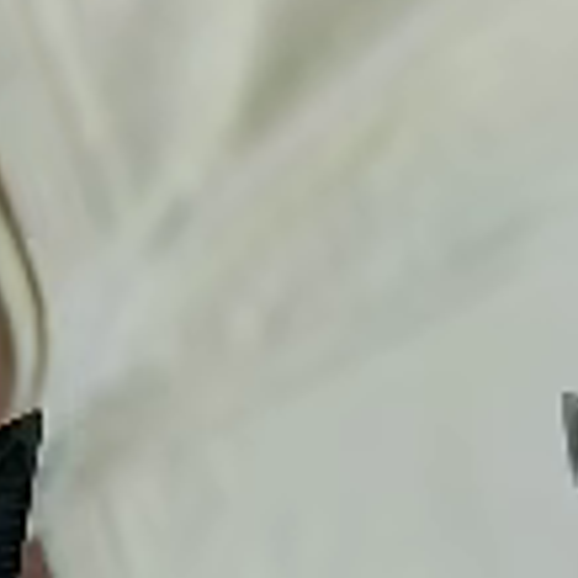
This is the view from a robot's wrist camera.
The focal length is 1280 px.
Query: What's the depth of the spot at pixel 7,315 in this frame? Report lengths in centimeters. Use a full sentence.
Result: In this image, the depth of the spot at pixel 7,315 is roughly 23.9 cm.
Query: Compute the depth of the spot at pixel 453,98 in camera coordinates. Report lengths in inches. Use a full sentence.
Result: The spot at pixel 453,98 sits 11.3 in from the camera.
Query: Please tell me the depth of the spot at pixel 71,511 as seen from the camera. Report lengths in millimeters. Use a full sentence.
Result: The camera is separated from the spot at pixel 71,511 by 261 mm.
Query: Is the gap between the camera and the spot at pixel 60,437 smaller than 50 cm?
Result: yes
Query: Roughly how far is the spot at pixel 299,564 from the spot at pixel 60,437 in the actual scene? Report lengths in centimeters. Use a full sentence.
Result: distance from the spot at pixel 299,564 to the spot at pixel 60,437 is roughly 7.7 cm
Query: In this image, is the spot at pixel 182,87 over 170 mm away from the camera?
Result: yes
